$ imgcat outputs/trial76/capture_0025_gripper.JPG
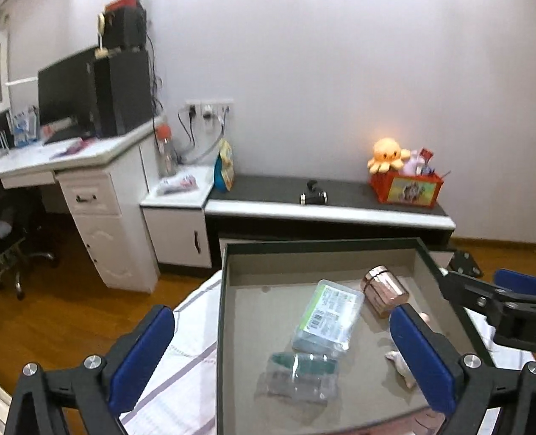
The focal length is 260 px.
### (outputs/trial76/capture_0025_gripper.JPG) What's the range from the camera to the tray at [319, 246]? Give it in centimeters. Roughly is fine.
34 cm

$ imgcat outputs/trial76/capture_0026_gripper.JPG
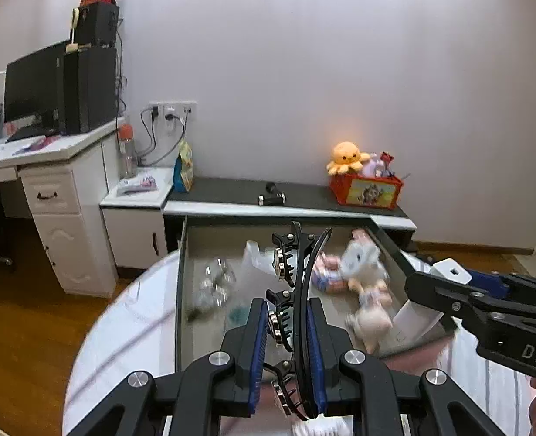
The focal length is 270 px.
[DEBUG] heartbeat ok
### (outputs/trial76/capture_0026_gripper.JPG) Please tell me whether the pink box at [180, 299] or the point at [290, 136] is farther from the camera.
the point at [290, 136]

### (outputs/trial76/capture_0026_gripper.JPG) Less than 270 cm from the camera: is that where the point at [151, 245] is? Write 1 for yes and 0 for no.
1

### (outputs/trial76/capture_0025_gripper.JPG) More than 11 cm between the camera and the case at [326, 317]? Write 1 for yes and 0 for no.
1

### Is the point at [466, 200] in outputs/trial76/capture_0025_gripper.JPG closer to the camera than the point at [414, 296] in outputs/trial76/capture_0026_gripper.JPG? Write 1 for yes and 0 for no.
0

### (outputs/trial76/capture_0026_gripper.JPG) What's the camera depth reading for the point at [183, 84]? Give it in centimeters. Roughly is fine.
114 cm

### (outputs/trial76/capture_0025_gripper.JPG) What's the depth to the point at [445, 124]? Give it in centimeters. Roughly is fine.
111 cm

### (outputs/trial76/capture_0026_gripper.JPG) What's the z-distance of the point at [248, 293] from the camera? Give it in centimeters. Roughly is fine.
24 cm

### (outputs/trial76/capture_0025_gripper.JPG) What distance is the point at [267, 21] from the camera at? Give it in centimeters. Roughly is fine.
94 cm

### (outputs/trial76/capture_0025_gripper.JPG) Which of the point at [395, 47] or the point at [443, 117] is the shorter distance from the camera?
the point at [395, 47]

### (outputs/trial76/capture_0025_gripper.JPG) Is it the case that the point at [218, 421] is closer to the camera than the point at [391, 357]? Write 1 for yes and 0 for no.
1

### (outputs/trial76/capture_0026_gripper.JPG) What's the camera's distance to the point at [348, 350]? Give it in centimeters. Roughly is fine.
7 cm

